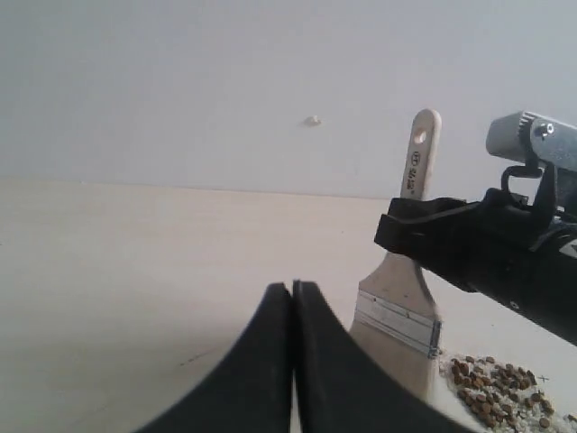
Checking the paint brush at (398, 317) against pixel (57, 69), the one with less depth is the paint brush at (398, 317).
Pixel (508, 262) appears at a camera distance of 23.7 centimeters.
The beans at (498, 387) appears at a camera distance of 39.9 centimeters.
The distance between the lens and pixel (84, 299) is 44.4 centimeters.
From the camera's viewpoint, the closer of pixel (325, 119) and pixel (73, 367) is pixel (73, 367).
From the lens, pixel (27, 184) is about 66.4 centimeters away.
